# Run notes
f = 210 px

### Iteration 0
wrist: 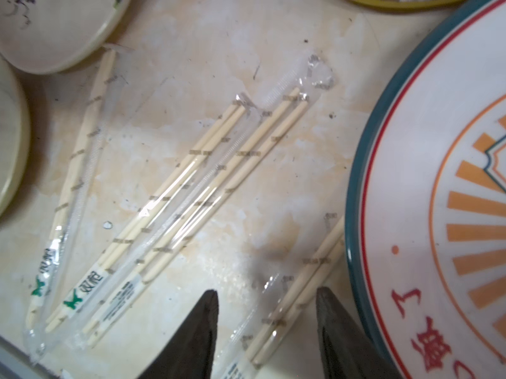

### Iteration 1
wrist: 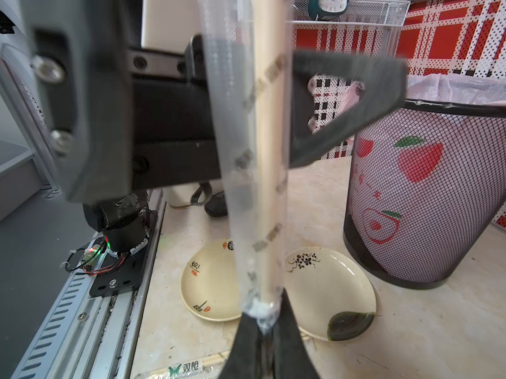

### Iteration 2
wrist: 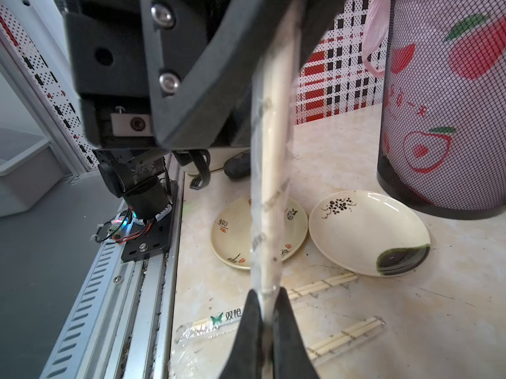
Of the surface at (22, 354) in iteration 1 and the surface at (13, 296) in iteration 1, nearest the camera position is the surface at (22, 354) in iteration 1.
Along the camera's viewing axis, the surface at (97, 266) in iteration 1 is 0.395 meters out.
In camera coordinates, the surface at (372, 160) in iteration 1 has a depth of 0.296 meters.
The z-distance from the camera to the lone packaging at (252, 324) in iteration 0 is 0.120 meters.
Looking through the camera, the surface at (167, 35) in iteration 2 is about 0.076 meters away.
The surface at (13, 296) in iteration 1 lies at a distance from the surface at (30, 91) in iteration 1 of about 0.450 meters.
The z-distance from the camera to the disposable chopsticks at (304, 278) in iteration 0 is 0.114 meters.
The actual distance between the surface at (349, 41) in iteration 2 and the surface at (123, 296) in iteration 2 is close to 0.807 meters.
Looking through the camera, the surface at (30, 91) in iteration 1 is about 0.541 meters away.
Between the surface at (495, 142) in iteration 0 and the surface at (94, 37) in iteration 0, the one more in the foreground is the surface at (495, 142) in iteration 0.
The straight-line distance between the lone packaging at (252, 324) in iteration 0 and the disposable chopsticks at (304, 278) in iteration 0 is 0.039 meters.
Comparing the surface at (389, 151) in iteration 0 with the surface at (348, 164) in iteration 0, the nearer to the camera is the surface at (389, 151) in iteration 0.
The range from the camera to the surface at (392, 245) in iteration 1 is 0.317 meters.
